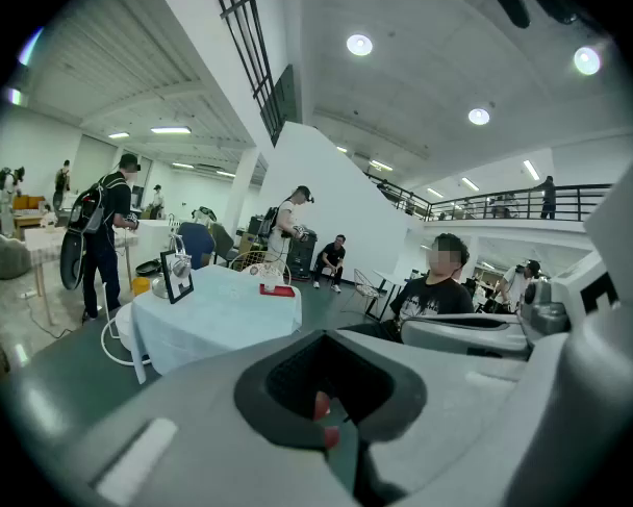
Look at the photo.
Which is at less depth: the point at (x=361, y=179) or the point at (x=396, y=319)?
The point at (x=396, y=319)
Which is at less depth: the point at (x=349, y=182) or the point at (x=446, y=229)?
The point at (x=349, y=182)
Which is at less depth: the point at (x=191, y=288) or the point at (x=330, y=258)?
The point at (x=191, y=288)
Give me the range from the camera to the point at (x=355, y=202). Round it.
357 centimetres
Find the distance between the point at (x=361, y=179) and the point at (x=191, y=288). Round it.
389 centimetres
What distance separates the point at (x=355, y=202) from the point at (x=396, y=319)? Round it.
316 centimetres
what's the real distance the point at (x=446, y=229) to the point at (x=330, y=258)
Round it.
417 centimetres
